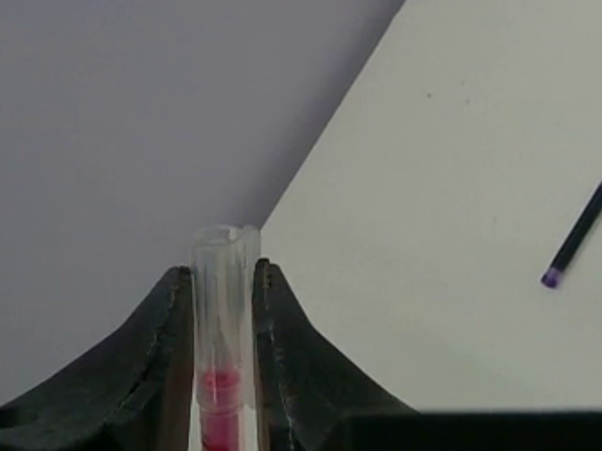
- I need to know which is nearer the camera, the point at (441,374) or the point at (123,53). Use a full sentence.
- Between the point at (441,374) and the point at (123,53), the one that comes first in depth is the point at (441,374).
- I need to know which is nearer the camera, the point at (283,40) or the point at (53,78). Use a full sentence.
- Between the point at (283,40) and the point at (53,78), the one that comes first in depth is the point at (53,78).
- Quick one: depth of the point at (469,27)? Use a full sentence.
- In this image, the depth of the point at (469,27) is roughly 68.6 centimetres.
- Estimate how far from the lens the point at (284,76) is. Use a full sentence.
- The point at (284,76) lies at roughly 76.0 centimetres from the camera.
